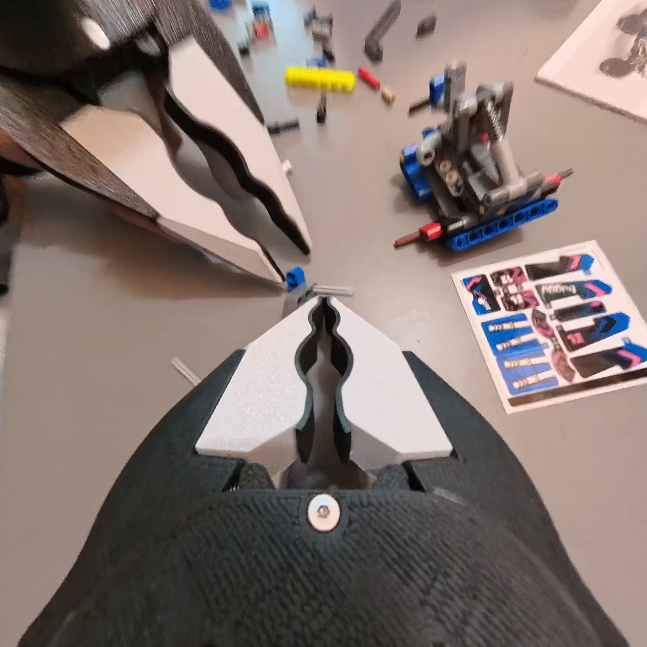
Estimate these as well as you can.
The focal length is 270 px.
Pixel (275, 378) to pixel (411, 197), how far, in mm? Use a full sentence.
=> Measured point to point, pixel (275, 378) and pixel (411, 197) are 154 mm apart.
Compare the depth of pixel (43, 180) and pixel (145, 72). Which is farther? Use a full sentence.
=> Of pixel (43, 180) and pixel (145, 72), the one with the larger depth is pixel (43, 180).
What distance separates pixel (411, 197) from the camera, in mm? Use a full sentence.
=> The camera sees pixel (411, 197) at a depth of 176 mm.
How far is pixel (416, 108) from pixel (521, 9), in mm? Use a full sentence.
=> The distance of pixel (416, 108) from pixel (521, 9) is about 139 mm.
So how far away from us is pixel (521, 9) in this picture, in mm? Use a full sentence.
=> Pixel (521, 9) lies at roughly 220 mm from the camera.
